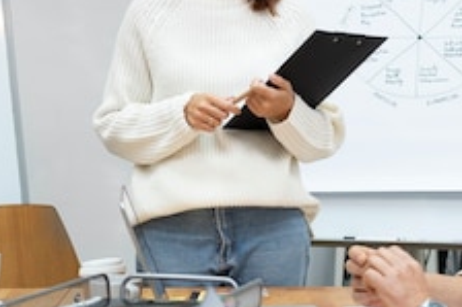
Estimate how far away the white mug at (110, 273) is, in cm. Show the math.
Edge pixels: (79, 271), (127, 271)
True size: about 9.0 cm
Size in pixels = 127 - 79 = 48 px
Focal length: about 1140 px
Depth = focal length * true size / size in pixels = 1140 * 9.0 / 48 = 213.8 cm
